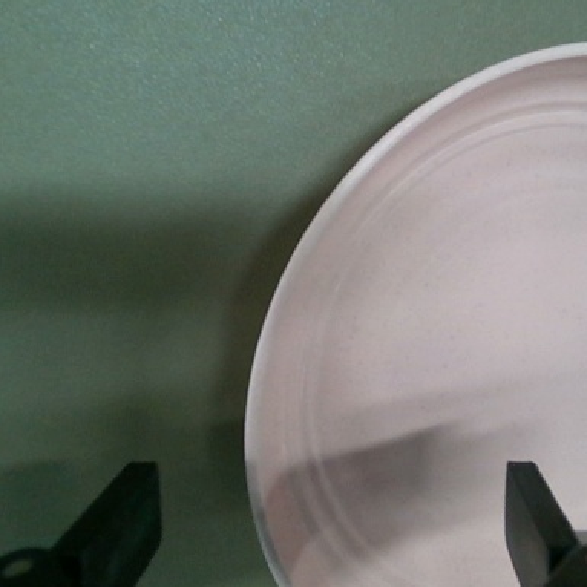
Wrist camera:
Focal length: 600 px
How far should the end effector advance along its axis to be level with the pale pink round plate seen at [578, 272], in cm? Roughly is fine.
=> Close to 3 cm.
Identify whether the end effector should move up or down in the wrist image to point at the pale pink round plate.
=> Head up to aim at the pale pink round plate.
How far left or right of the fingertips is the pale pink round plate, in cm? Roughly is fine.
=> About 8 cm to the right, I think.
